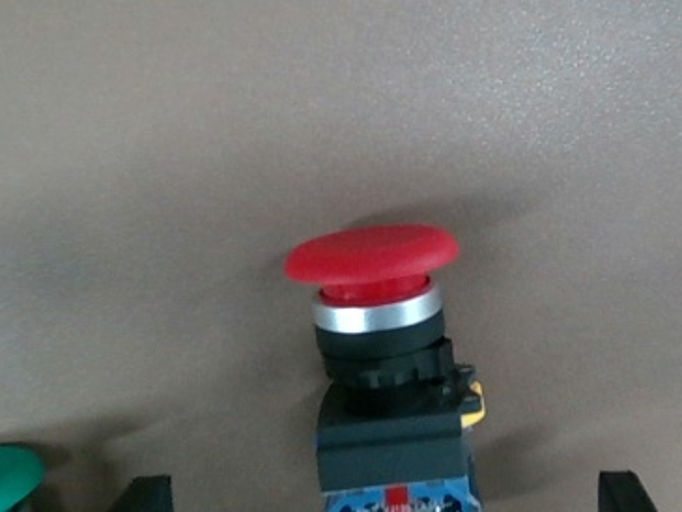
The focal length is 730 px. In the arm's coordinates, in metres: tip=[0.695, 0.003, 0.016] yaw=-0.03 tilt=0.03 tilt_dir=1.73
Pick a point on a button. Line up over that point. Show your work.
Button: at (383, 389)
Where the gripper would land: (387, 482)
Offset right in the picture ≈ -0.002 m
Offset up in the picture ≈ 0.021 m
Picture right, in the arm's axes = (cos(yaw), sin(yaw)) = (cos(-0.03), sin(-0.03)) = (1.000, -0.030)
Picture up, in the arm's axes = (-sin(yaw), cos(yaw)) = (0.030, 1.000)
Move = offset right * picture right + offset up * picture up = -0.002 * (1.000, -0.030) + 0.021 * (0.030, 1.000) = (-0.001, 0.021) m
Goal = tip + move = (0.695, 0.003) + (-0.001, 0.021) = (0.694, 0.024) m
Distance to move = sqrt((-0.001)^2 + 0.021^2) = 0.021 m
Lined up to begin with (within 0.02 m)? 0.021 >= 0.02, so no
